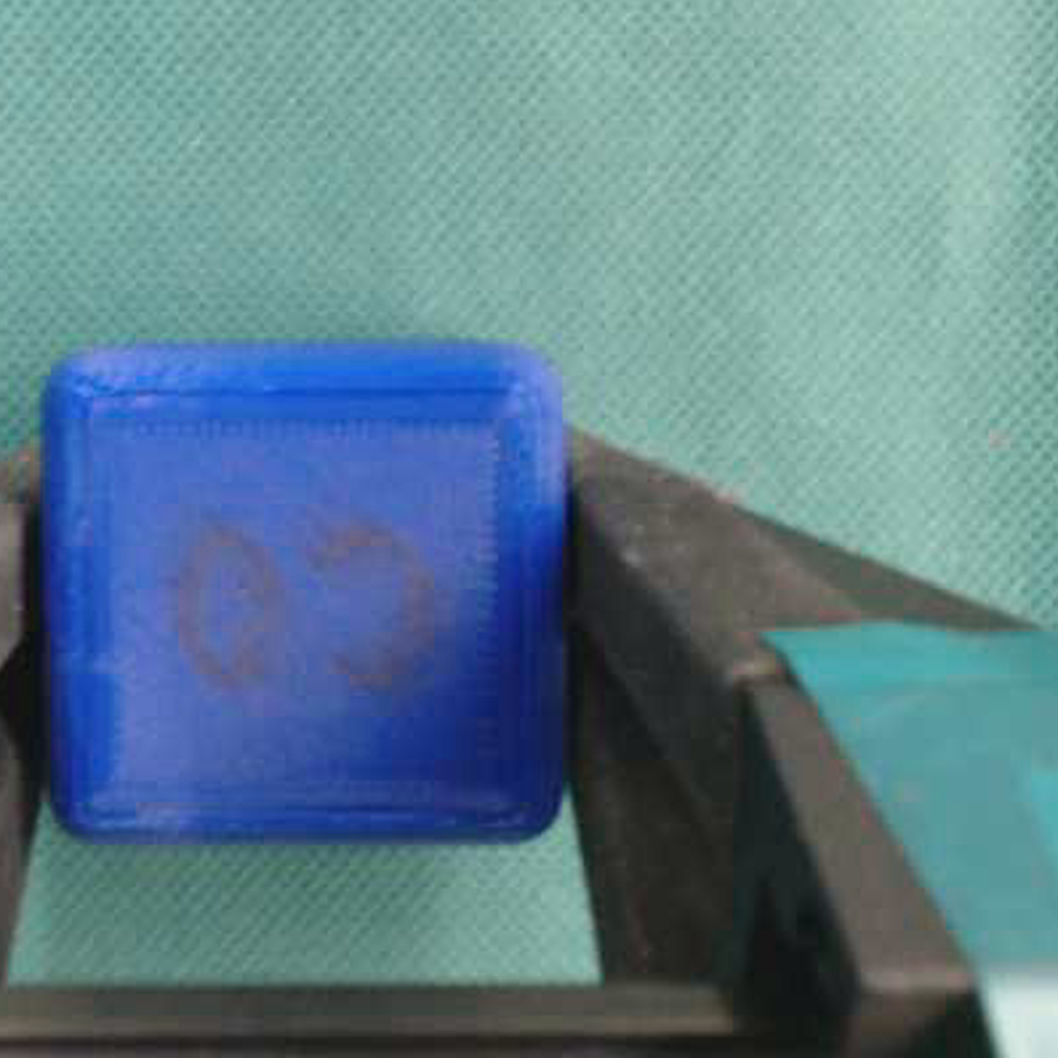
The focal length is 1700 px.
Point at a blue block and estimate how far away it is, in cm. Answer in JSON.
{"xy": [302, 536], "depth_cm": 13.2}
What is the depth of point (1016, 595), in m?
0.17
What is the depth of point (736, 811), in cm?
9.8
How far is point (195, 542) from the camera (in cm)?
13.2
